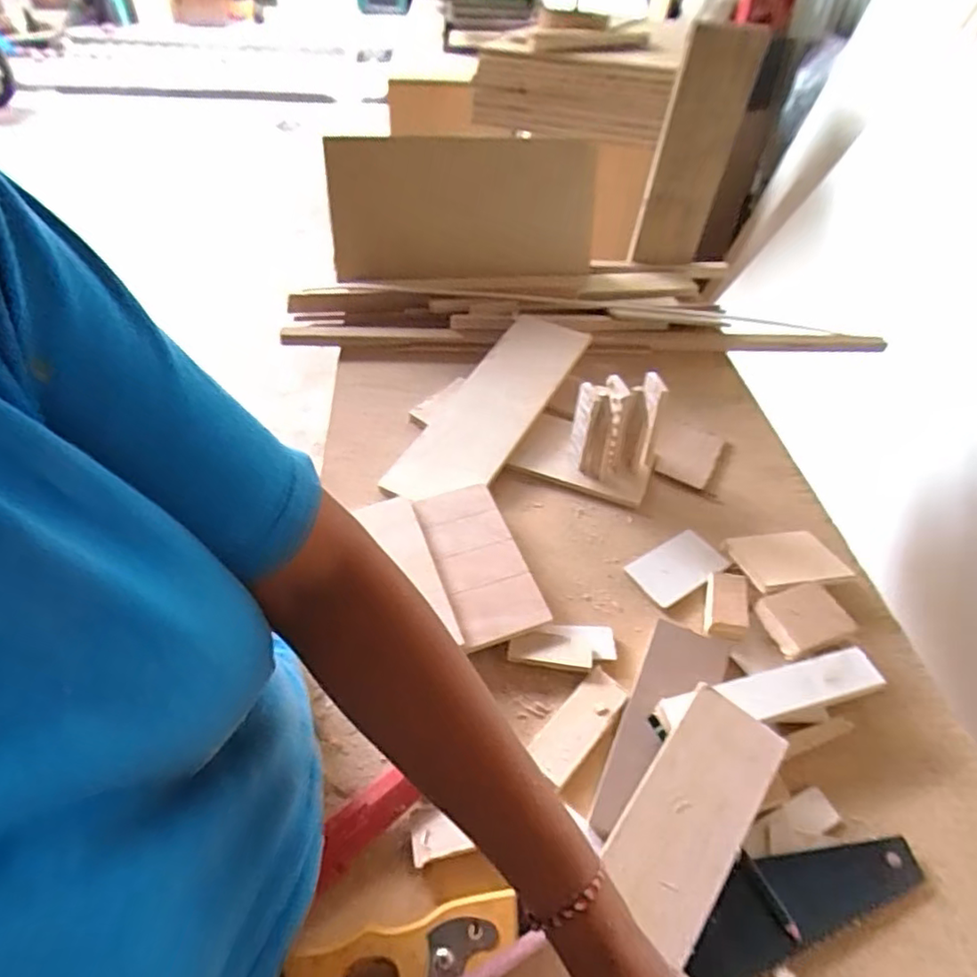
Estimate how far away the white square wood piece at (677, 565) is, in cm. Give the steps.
Endpoints: (642, 592), (710, 545)
Real size ≈ 7.7 cm
Size in the image = sqrt((710 - 642)^2 + (592 - 545)^2) = 83 px
Focal length ≈ 620 px
Distance from the camera = focal length * real size / size in the image = 620 * 7.7 / 83 = 57.5 cm
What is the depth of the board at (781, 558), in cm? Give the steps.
Endpoints: (723, 543), (855, 574)
Real size ≈ 12.5 cm
Size in the image = sqrt((855 - 723)^2 + (574 - 543)^2) = 136 px
Distance from the camera = focal length * real size / size in the image = 620 * 12.5 / 136 = 57.0 cm
